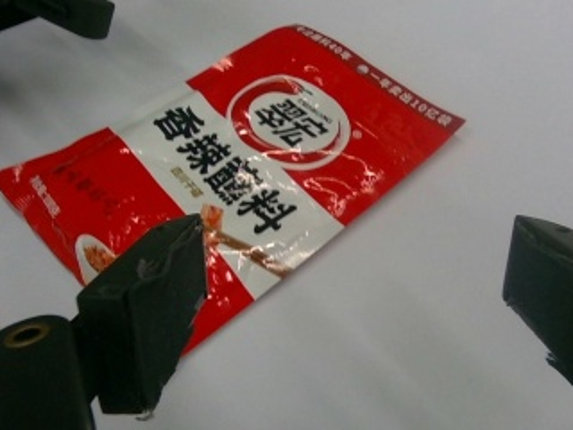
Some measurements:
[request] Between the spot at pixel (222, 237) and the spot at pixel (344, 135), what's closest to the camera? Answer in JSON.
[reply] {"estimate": "spot at pixel (222, 237)"}
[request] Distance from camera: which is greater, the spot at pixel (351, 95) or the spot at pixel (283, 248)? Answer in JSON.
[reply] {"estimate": "spot at pixel (351, 95)"}
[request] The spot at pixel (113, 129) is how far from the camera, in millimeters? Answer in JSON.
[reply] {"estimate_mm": 255}
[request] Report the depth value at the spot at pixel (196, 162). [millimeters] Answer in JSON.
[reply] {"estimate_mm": 231}
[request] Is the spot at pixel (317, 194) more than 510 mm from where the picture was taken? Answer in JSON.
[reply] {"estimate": false}
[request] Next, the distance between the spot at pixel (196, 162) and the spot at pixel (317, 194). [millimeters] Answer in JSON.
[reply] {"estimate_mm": 74}
